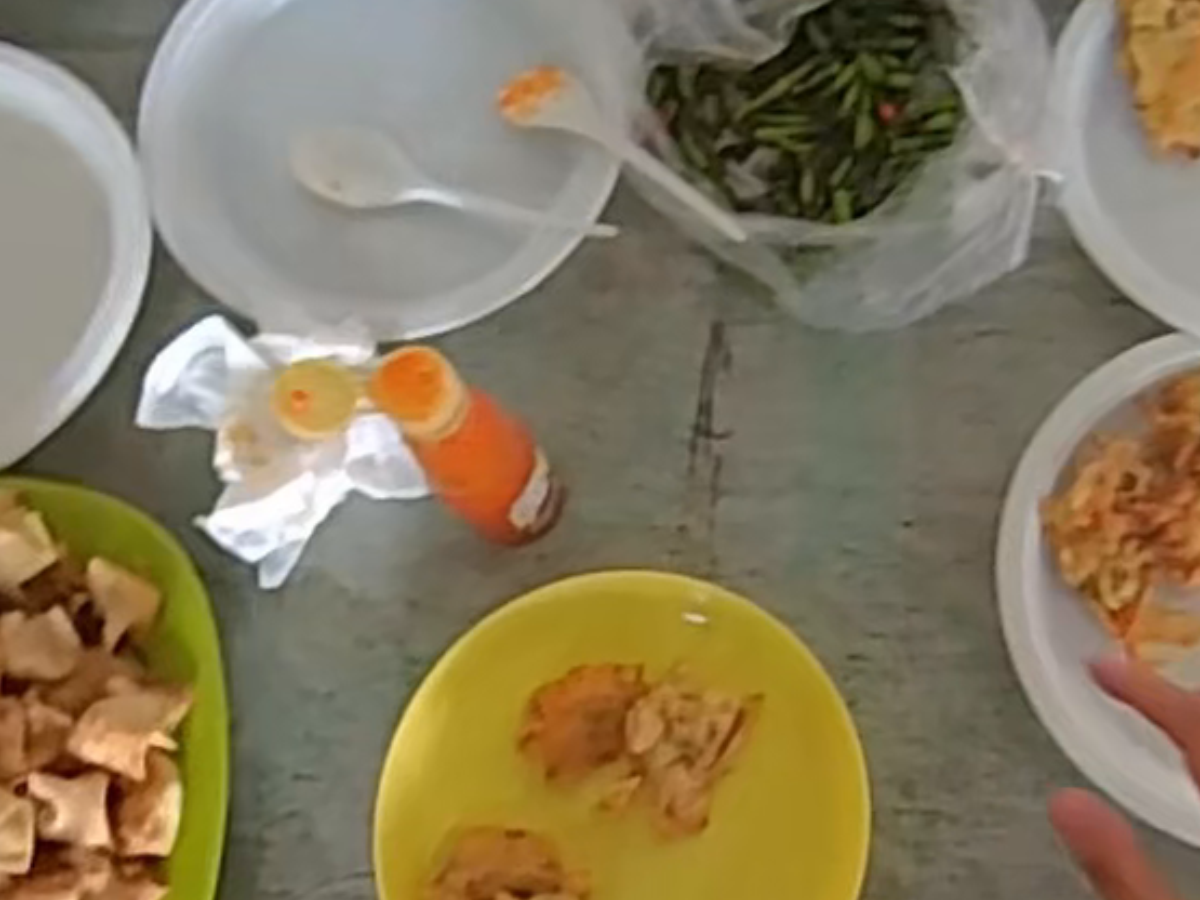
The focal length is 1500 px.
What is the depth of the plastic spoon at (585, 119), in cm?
63.4
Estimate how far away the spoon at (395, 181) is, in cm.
64.5
